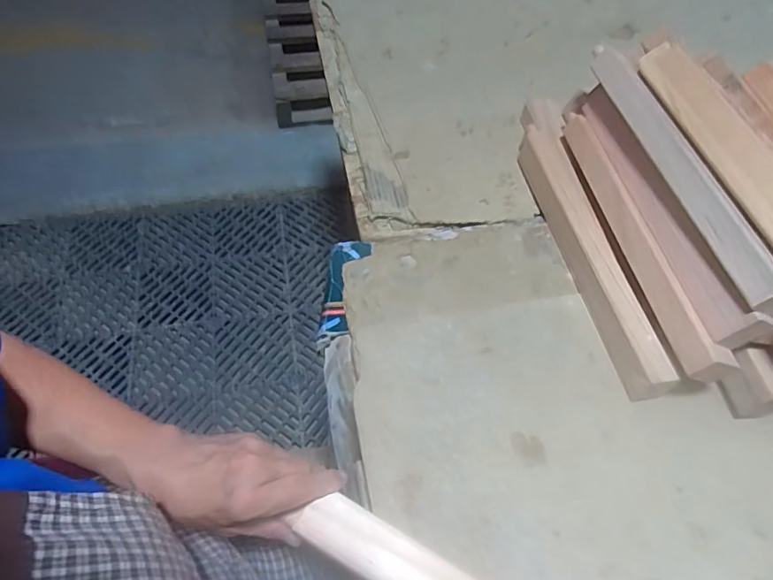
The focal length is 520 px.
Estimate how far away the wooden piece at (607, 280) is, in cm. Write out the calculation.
Opposite edges: (525, 129), (659, 396)
True span: about 32.1 cm
Span in pixels = sqrt((659 - 525)^2 + (396 - 129)^2) = 299 px
Depth = focal length * true span / span in pixels = 520 * 32.1 / 299 = 55.8 cm
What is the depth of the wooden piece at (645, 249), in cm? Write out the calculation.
Opposite edges: (565, 132), (718, 379)
True span: about 29.5 cm
Span in pixels = sqrt((718 - 565)^2 + (379 - 132)^2) = 291 px
Depth = focal length * true span / span in pixels = 520 * 29.5 / 291 = 52.7 cm
